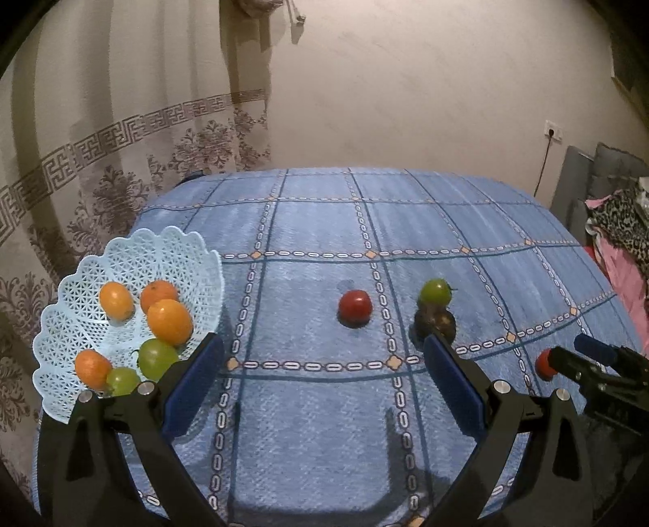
[request] Pushing it toward the image centre, which direction does the green tomato located at <156, 355> go: left or right?
A: right
B: left
[reply] A
[request] Would sliding the dark wrinkled fruit located at <429, 317> a little leftward in the image bring it nearer to the green tomato located at <156, 355>?
A: yes
B: no
[reply] A
